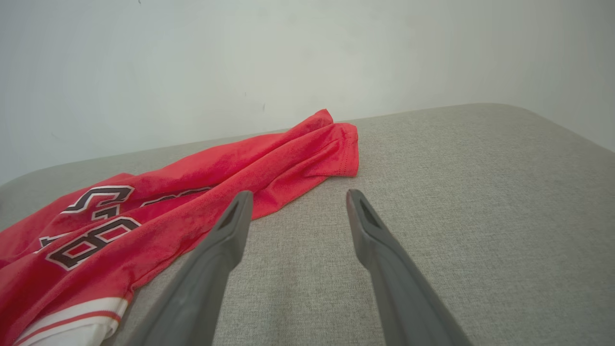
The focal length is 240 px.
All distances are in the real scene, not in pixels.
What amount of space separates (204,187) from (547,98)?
0.73 m

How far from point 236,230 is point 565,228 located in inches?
9.37

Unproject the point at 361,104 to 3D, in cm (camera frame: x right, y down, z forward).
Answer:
(12.2, -19.8, 53.6)

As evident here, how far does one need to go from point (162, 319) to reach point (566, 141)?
15.98 inches

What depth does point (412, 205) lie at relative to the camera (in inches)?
8.21

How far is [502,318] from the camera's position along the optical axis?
13.3cm

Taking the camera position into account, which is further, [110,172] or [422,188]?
[110,172]

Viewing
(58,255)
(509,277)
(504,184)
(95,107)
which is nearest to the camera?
(509,277)

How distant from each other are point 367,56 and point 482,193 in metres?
0.39

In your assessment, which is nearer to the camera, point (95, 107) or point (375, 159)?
point (375, 159)

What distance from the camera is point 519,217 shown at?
7.22 inches

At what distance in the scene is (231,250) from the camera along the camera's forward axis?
0.08 metres

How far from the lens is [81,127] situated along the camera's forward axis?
587 millimetres

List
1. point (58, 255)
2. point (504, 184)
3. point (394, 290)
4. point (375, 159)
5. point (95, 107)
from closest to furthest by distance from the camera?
point (394, 290), point (58, 255), point (504, 184), point (375, 159), point (95, 107)

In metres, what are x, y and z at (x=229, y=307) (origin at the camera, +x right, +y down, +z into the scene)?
(-0.055, 0.081, 0.162)

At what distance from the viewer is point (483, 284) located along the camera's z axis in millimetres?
149

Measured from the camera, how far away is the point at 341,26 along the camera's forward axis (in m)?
0.45

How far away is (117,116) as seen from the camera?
0.57m

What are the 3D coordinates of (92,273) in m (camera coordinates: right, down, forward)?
(-0.162, 0.062, 0.169)

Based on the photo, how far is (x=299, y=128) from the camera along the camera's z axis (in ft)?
0.90

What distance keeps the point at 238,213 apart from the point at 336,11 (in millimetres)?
501

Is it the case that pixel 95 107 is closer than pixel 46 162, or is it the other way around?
pixel 95 107

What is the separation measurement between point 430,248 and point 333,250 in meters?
0.07
